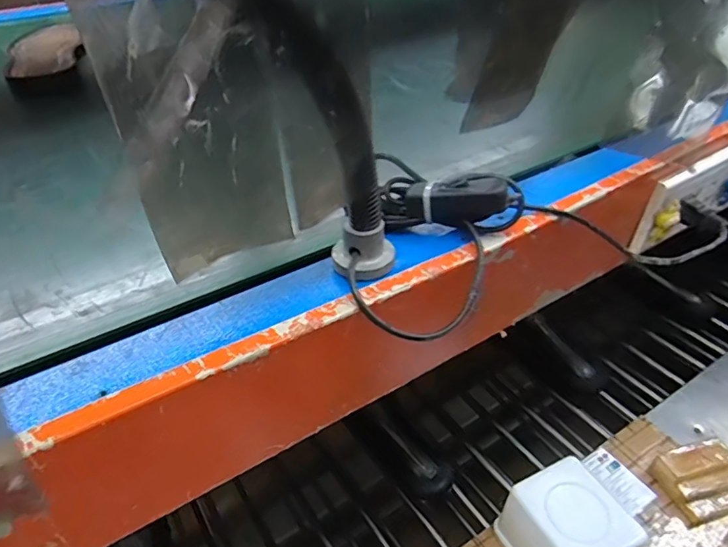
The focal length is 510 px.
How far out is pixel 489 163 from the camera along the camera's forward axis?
0.409 m

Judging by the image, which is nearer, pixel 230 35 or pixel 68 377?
pixel 230 35

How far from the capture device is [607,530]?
54.3 cm

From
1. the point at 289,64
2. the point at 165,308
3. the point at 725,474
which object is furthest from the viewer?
the point at 725,474

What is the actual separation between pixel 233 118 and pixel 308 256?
128 mm

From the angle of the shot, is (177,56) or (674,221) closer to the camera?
(177,56)

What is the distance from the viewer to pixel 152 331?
0.260 m

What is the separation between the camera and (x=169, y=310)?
277 millimetres

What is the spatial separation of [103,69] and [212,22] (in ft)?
0.126

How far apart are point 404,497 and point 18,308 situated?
60.5 cm

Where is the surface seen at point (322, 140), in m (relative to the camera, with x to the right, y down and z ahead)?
(-0.019, -0.056, 0.217)

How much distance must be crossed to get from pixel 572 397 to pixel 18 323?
0.819 metres

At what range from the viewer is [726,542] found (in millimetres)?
641

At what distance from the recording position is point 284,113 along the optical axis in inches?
7.85

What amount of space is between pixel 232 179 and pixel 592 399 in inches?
31.82

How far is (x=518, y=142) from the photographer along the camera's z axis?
1.417 feet

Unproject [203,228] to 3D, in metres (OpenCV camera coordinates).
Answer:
(-0.067, -0.019, 0.208)

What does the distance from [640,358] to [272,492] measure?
0.729 m

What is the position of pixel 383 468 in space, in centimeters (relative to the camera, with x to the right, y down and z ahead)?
(2.4, 29.2, 76.0)

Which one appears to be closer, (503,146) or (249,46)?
(249,46)

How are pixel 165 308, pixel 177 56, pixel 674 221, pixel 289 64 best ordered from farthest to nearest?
pixel 674 221 > pixel 165 308 > pixel 289 64 > pixel 177 56

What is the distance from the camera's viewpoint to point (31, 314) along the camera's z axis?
0.888 ft

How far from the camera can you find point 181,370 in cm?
23.7
